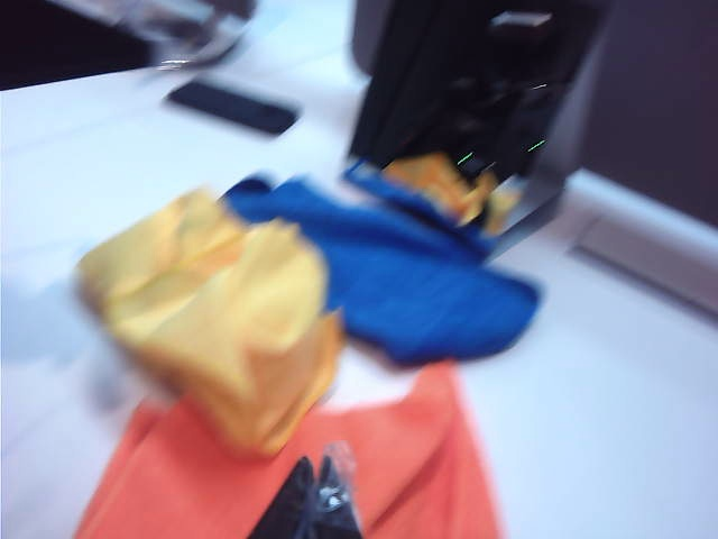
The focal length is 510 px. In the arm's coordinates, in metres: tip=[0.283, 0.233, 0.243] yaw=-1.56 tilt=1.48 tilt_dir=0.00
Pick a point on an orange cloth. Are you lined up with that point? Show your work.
Orange cloth: pixel (394, 471)
Spot straight below the gripper: below the picture
Offset right in the picture ≈ 0.044 m
Offset up in the picture ≈ 0.107 m
Picture right, in the arm's axes = (cos(yaw), sin(yaw)) = (cos(-1.56), sin(-1.56)) = (0.011, -1.000)
Picture up, in the arm's axes = (-sin(yaw), cos(yaw)) = (1.000, 0.011)
Move = offset right × picture right + offset up × picture up = 0.044 × (0.011, -1.000) + 0.107 × (1.000, 0.011) = (0.107, -0.043) m
Target = tip + move = (0.283, 0.233) + (0.107, -0.043) = (0.390, 0.190) m
Length of the move = √(0.107² + (-0.043)²) = 0.115 m
Lined up (within 0.02 m)? 0.115 ≥ 0.02, so no
